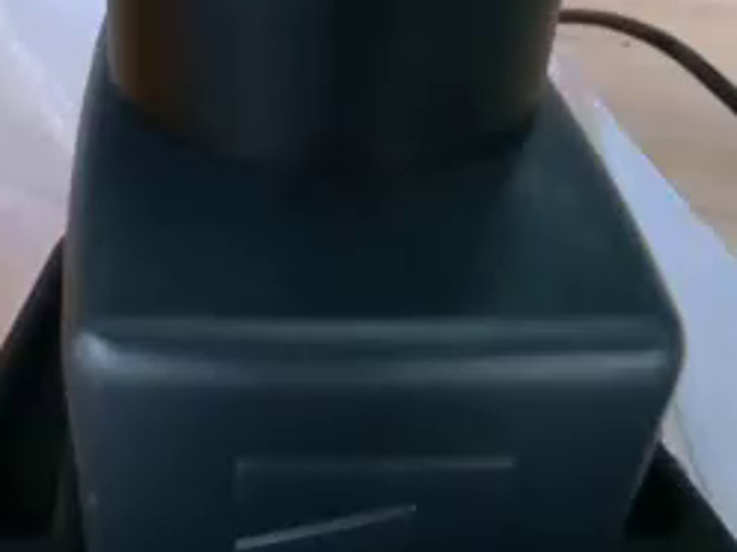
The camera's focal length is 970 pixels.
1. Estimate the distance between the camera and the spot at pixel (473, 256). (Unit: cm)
6.2 cm
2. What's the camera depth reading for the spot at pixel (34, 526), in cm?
7.8 cm
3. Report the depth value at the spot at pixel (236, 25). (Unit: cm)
6.2 cm
